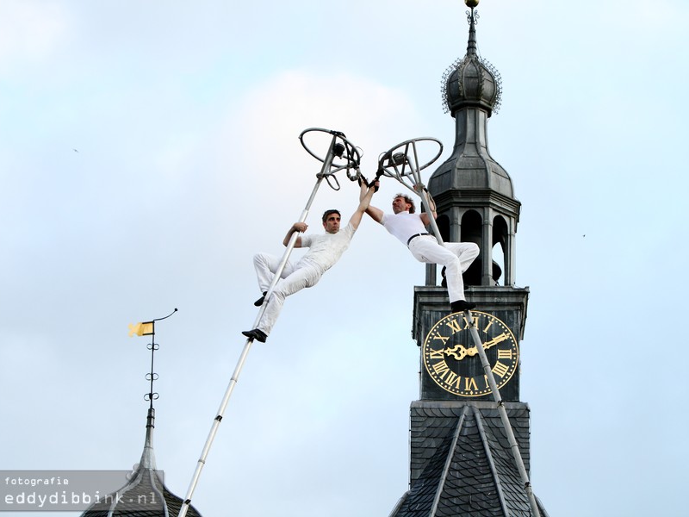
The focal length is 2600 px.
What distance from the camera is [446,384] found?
6130 cm

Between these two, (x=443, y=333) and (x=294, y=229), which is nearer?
(x=294, y=229)

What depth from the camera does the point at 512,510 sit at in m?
59.1

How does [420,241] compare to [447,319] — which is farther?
[447,319]

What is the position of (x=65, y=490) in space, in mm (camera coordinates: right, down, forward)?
(-5153, 4293, 48127)

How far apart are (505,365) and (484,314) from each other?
4.46ft

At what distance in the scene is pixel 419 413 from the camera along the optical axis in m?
61.1

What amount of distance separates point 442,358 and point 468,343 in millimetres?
739

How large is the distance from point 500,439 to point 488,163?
7.33 m

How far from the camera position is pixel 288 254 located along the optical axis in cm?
3610

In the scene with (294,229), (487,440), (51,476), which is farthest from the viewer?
(487,440)

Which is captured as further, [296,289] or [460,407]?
[460,407]

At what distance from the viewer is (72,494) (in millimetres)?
48345

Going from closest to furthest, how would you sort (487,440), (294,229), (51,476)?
1. (294,229)
2. (51,476)
3. (487,440)

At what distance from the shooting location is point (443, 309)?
2429 inches

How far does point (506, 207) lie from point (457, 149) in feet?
7.99

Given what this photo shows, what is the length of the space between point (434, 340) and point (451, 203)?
3.63 meters

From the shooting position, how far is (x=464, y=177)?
6358 centimetres

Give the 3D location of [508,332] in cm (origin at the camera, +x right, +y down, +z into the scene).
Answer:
(389, 174, 6157)

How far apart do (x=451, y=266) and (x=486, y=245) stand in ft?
86.5

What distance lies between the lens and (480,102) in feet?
216

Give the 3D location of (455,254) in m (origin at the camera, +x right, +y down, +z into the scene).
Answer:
(1.55, -0.05, 36.46)

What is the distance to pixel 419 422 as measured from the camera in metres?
61.2
